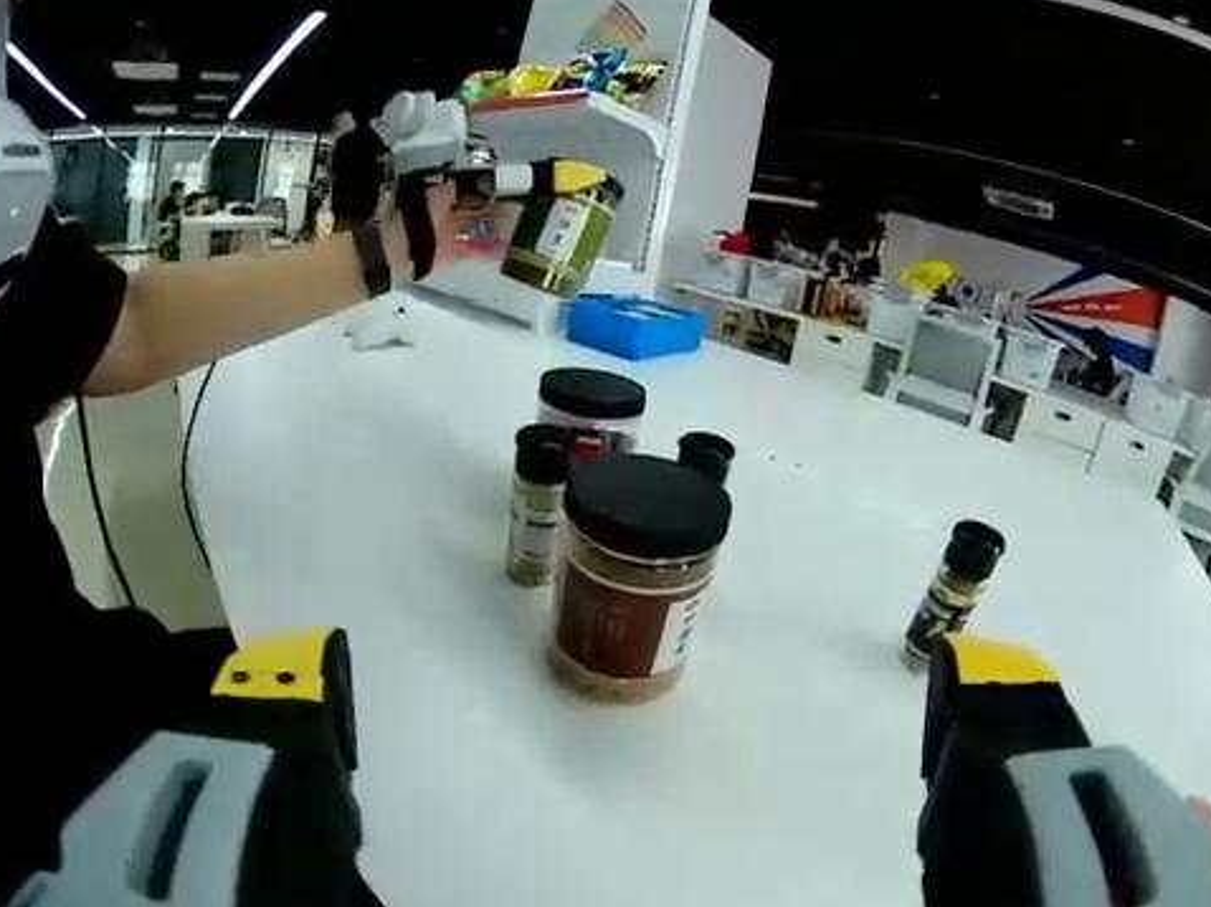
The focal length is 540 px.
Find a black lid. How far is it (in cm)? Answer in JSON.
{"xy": [647, 507], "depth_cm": 24.7}
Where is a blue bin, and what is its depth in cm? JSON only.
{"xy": [634, 330], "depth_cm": 102.6}
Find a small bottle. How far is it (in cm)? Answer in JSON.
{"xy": [974, 553], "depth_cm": 28.0}
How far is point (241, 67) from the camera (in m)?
3.943
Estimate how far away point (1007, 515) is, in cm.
58.1
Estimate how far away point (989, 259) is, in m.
5.901
